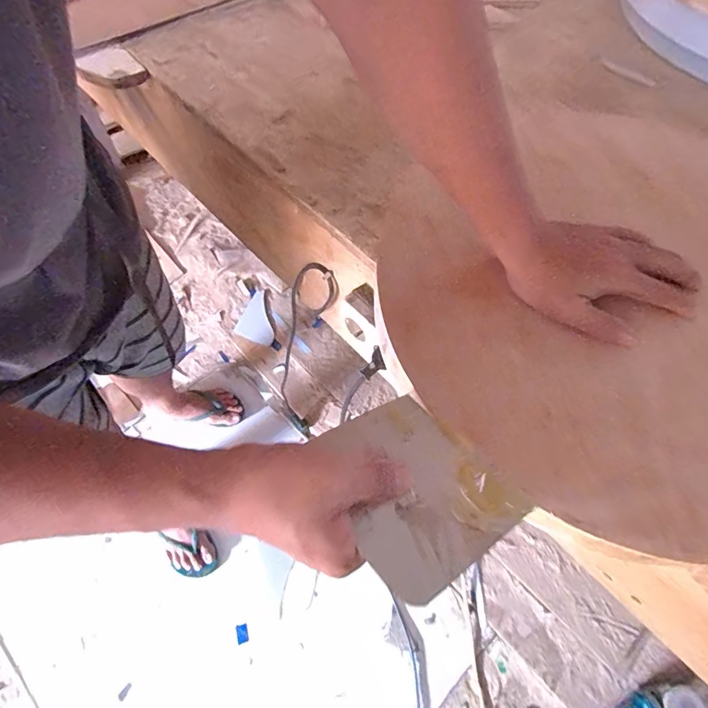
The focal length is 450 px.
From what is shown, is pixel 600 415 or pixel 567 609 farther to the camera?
pixel 567 609

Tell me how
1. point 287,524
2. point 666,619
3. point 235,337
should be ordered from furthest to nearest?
point 235,337
point 666,619
point 287,524

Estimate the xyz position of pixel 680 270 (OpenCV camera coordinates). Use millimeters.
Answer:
(304, -78, 416)

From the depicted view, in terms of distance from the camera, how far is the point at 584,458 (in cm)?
36.0

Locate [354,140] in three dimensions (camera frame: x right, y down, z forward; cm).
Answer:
(0.1, -28.4, 59.4)

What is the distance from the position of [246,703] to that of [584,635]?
74.1 cm

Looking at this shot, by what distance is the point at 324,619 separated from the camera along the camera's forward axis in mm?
1007

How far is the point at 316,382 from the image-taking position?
1281 millimetres

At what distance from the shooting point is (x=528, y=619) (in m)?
1.007

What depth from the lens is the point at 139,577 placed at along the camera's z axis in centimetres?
103.9

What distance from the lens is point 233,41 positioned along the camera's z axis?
2.227ft

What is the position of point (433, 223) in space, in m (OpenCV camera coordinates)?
(0.083, -0.135, 0.462)

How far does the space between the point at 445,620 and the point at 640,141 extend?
992 mm

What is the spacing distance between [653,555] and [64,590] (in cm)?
120.0

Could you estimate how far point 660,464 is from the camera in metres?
0.356

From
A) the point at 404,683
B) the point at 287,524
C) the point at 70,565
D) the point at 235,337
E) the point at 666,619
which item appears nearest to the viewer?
the point at 287,524

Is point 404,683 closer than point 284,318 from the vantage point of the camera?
Yes

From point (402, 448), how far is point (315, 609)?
2.835ft

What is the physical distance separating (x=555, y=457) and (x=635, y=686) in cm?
94.2

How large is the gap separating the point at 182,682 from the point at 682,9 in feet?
4.803

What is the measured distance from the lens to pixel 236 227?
2.491 ft

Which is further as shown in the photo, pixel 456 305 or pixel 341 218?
pixel 341 218

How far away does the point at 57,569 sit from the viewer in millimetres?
1050
